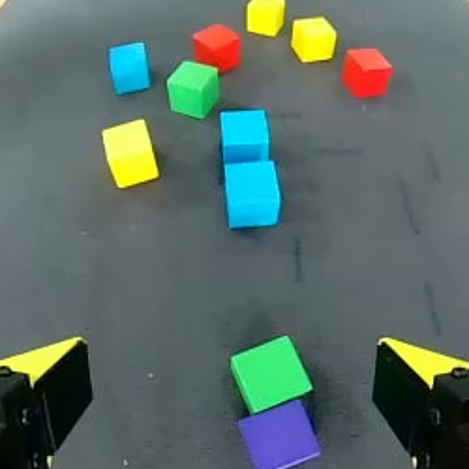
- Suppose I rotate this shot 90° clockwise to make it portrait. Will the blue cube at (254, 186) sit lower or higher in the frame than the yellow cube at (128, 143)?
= lower
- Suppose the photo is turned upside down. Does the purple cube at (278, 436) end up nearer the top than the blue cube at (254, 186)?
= yes
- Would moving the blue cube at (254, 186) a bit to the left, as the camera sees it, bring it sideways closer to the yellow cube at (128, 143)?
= yes
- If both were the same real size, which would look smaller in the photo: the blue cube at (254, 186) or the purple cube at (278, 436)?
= the blue cube
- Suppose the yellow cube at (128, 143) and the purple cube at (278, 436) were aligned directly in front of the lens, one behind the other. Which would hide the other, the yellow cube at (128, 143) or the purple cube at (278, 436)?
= the purple cube
